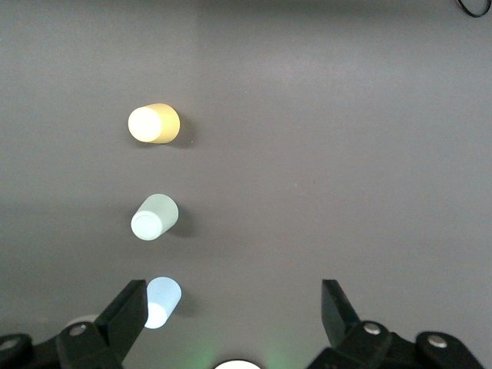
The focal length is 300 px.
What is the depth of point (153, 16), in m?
0.522
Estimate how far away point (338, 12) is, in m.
0.520
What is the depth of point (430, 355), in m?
0.090
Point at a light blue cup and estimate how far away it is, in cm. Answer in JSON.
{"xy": [163, 302], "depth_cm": 56.8}
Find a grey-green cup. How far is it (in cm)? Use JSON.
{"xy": [154, 217], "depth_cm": 50.9}
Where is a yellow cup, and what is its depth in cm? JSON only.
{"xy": [154, 123], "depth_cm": 48.4}
